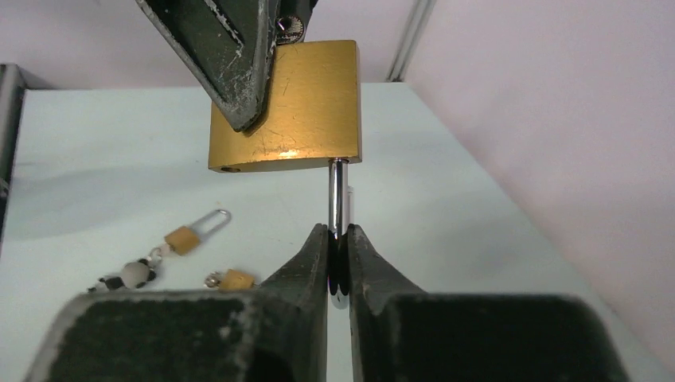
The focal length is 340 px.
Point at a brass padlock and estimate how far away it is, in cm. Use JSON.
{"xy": [306, 131], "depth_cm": 13.4}
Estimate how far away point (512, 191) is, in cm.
62.2
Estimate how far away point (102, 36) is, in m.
0.546
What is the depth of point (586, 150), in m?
0.506
